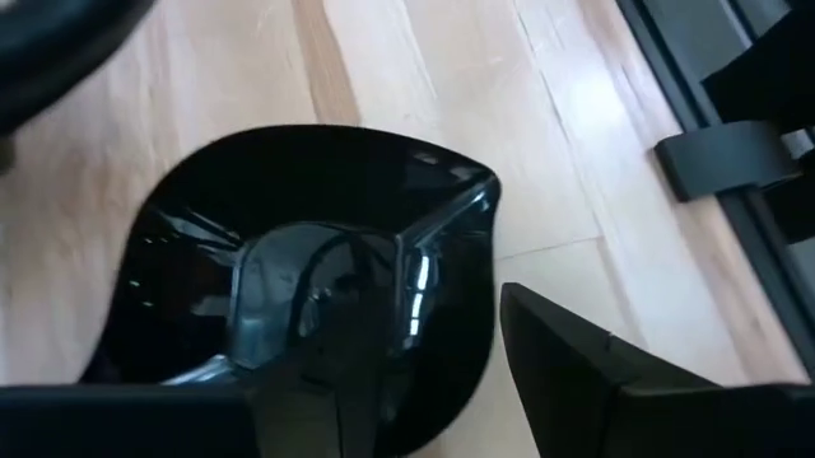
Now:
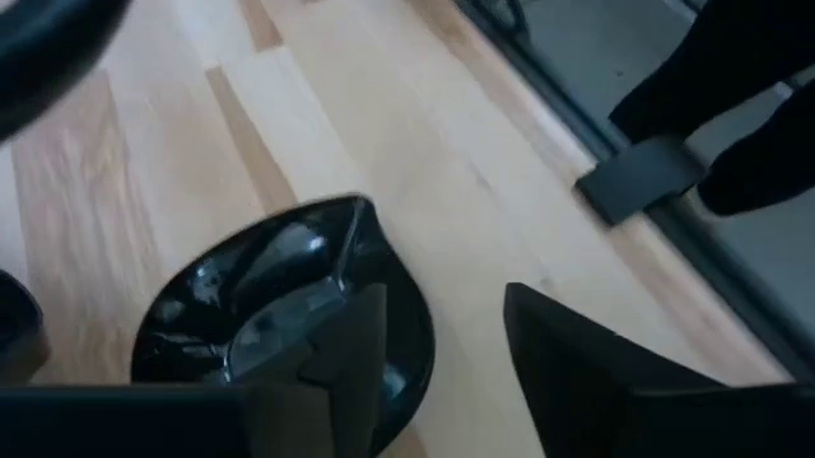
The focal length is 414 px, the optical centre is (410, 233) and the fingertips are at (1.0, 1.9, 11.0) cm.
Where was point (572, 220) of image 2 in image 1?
[641, 186]
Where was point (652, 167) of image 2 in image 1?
[737, 151]
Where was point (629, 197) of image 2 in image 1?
[707, 177]
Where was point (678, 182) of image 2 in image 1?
[759, 175]
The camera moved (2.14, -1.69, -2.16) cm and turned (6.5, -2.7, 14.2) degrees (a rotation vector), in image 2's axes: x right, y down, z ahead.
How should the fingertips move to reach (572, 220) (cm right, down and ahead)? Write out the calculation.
Match in image 1: (641, 186)
Lens distortion: small
Without the rotation = (641, 186) rotated by (-6.5, 2.7, -14.2) degrees = (650, 174)
Parallax in x = 650 − 572 = 78 px
Pixels from centre = 650 − 410 = 240 px
Depth = (focal length × move right − pixels from centre × move ahead) ÷ parallax = (414 × 2.14 − 240 × (-2.16)) ÷ 78 = (885.96 − (-518.4)) ÷ 78 = 1404.36 ÷ 78 = 18.0 cm
Right of the camera = (x − centre x) × depth ÷ focal length = (572 − 410) × 18.0 ÷ 414 = 7.0 cm
Down from the camera = (y − centre y) × depth ÷ focal length = (220 − 233) × 18.0 ÷ 414 = -0.6 cm
Offset = (right, down, depth) − fingertips = (7.0, -0.6, 18.0) − (1.0, 1.9, 11.0) = (6.0, -2.5, 7.0) cm
Would the fingertips close on that exact spot? no
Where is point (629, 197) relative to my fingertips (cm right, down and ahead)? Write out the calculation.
Match in image 1: (707, 177)
Lens distortion: small
Without the rotation = (707, 177) rotated by (-6.5, 2.7, -14.2) degrees = (714, 148)
Parallax in x = 714 − 629 = 85 px
Pixels from centre = 714 − 410 = 304 px
Depth = (focal length × move right − pixels from centre × move ahead) ÷ parallax = (414 × 2.14 − 304 × (-2.16)) ÷ 85 = (885.96 − (-656.64)) ÷ 85 = 1542.6 ÷ 85 = 18.1 cm
Right of the camera = (x − centre x) × depth ÷ focal length = (629 − 410) × 18.1 ÷ 414 = 9.6 cm
Down from the camera = (y − centre y) × depth ÷ focal length = (197 − 233) × 18.1 ÷ 414 = -1.6 cm
Offset = (right, down, depth) − fingertips = (9.6, -1.6, 18.1) − (1.0, 1.9, 11.0) = (8.6, -3.5, 7.1) cm
Would the fingertips close on that exact spot? no
